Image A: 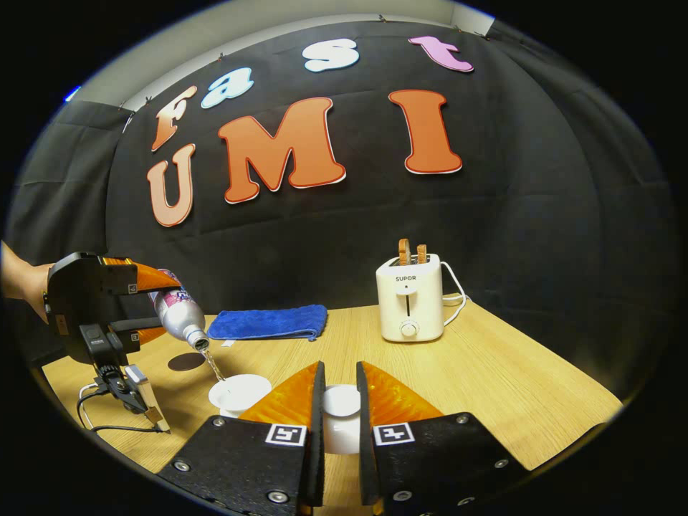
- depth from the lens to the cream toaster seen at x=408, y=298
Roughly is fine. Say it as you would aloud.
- thirty-five centimetres
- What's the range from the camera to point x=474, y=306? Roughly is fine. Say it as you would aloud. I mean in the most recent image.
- forty-five centimetres
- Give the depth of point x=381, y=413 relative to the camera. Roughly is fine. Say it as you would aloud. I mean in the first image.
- eight centimetres
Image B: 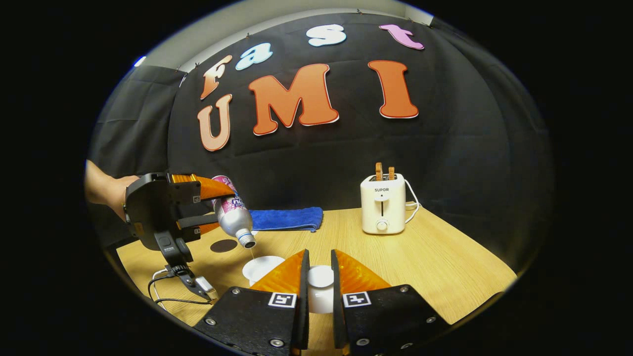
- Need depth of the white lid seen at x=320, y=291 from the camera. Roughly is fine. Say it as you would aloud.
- nine centimetres
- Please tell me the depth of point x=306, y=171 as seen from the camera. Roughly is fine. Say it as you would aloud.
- fifty-seven centimetres
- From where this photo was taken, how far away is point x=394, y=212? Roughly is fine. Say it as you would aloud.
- thirty-three centimetres
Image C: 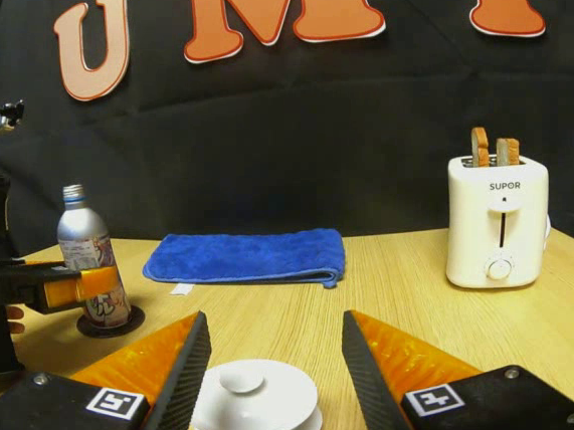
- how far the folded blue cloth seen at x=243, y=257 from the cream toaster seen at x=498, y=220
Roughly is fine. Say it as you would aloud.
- thirty-five centimetres
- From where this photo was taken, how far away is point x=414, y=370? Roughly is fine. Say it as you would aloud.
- ten centimetres
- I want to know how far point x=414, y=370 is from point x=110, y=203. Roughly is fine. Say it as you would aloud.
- seventy centimetres
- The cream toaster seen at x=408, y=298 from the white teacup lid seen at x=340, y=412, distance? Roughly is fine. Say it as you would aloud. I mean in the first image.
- twenty-eight centimetres
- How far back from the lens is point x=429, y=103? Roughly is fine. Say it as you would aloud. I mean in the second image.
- thirty-nine centimetres
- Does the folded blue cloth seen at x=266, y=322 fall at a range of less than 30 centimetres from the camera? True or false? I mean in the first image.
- false
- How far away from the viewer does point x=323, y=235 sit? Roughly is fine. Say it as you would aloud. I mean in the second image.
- forty centimetres
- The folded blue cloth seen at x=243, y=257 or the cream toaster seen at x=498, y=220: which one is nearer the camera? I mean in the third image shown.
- the cream toaster
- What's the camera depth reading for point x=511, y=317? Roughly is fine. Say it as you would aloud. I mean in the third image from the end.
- fifty centimetres
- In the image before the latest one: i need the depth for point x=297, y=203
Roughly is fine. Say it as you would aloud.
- sixty-two centimetres
